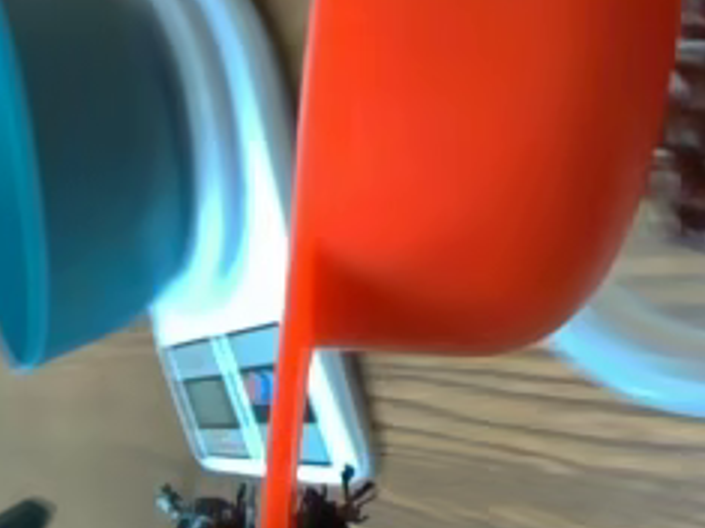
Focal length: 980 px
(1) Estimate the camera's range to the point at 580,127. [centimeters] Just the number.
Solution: 8.3
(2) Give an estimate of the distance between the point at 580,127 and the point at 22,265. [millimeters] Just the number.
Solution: 392
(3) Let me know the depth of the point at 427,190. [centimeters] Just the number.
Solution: 8.3
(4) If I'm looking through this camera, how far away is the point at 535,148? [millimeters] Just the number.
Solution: 83
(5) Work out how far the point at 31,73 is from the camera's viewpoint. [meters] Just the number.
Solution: 0.305
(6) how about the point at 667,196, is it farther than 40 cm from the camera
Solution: no
